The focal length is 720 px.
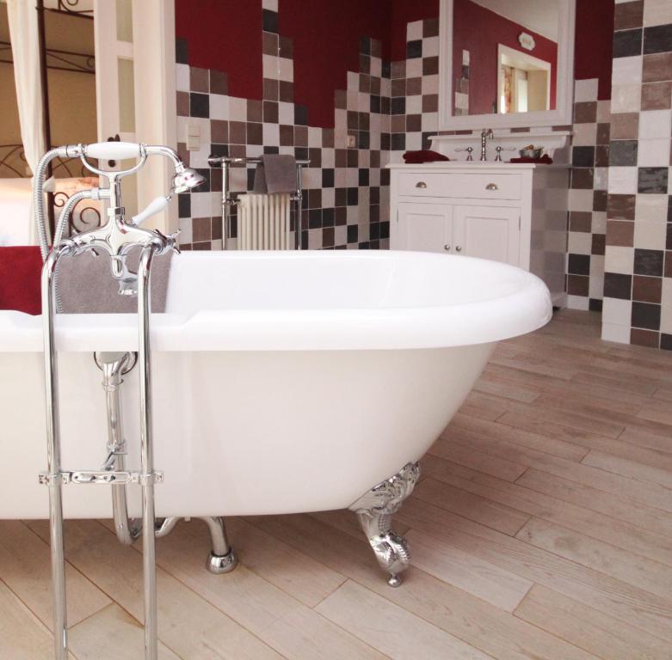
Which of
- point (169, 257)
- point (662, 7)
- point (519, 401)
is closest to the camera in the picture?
point (169, 257)

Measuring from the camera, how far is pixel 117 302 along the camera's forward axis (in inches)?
72.6

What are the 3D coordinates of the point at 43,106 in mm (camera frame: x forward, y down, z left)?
(3621, -1127, 1477)

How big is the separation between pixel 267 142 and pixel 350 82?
0.89 m

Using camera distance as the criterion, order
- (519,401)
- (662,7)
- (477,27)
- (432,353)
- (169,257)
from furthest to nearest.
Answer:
(477,27), (662,7), (519,401), (169,257), (432,353)

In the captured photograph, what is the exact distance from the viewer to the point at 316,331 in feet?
3.98

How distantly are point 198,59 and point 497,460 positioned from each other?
2545mm

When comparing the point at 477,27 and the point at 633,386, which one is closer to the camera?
the point at 633,386

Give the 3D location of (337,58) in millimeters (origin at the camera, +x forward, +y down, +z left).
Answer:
(4438, -1685, -11)

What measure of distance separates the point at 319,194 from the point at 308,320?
3322 millimetres

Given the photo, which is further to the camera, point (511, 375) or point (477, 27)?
point (477, 27)

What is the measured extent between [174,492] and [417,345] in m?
0.59

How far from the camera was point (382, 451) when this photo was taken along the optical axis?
1463 mm

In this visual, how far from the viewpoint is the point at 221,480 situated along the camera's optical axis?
1.43 metres

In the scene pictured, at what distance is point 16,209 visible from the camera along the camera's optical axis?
4332mm

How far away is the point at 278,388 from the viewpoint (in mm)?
1344

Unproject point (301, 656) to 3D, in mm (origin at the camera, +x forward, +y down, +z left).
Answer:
(1309, 597, 63)

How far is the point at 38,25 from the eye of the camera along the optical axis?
3504 millimetres

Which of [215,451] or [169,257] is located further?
[169,257]

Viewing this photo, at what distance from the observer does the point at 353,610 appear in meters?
1.45

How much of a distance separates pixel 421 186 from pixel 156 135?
4.96 feet

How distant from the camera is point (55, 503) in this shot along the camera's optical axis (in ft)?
3.74

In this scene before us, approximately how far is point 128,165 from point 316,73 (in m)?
1.42
